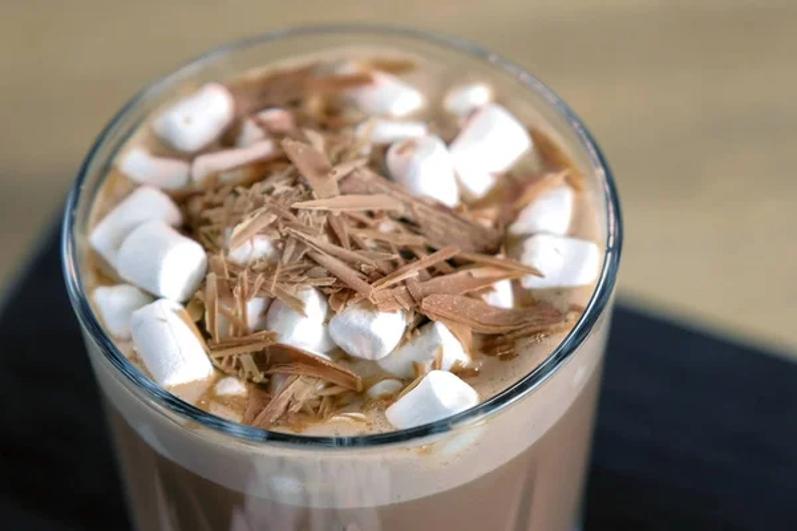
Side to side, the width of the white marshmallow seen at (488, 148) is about 0.9 centimeters.
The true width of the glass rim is 7.2 centimeters.
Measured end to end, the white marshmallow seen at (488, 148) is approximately 1.3 centimeters.
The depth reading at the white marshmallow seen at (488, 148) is 23.7 centimeters.
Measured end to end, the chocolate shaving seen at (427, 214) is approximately 2.3 centimeters.
